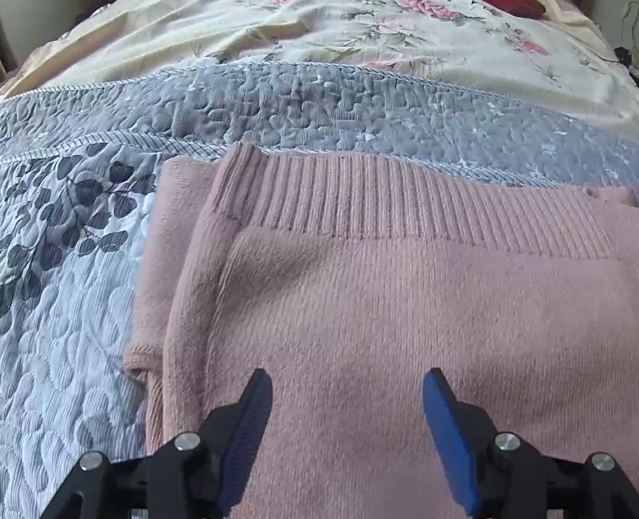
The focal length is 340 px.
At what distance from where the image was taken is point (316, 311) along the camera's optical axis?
172mm

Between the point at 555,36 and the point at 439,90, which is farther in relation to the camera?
the point at 555,36

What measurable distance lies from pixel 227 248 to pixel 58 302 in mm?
130

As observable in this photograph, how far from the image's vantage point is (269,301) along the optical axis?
174 millimetres

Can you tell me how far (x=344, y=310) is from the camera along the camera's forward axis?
0.567ft

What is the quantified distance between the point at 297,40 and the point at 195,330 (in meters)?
0.445

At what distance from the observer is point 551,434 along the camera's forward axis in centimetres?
13.8

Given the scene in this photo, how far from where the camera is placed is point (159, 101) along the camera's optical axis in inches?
11.02

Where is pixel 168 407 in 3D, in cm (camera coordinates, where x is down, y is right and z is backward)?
(6.4, -6.9, -13.2)

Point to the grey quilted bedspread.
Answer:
[11,374]

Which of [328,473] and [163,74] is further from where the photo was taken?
[163,74]

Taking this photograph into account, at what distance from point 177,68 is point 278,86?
15.6 cm

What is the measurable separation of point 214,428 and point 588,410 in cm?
20.6

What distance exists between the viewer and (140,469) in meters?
0.068

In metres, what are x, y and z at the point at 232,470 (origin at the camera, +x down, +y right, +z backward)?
(0.051, -0.023, -0.071)

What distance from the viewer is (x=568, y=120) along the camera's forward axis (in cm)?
35.5

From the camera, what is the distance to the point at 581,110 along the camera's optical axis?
0.376 metres

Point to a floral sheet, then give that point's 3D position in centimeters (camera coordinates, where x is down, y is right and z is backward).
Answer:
(290, 27), at (-34.9, -5.0, -42.7)

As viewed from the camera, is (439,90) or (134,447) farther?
(439,90)

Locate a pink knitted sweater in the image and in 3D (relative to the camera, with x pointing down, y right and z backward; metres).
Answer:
(430,318), at (0.029, 0.056, -0.166)
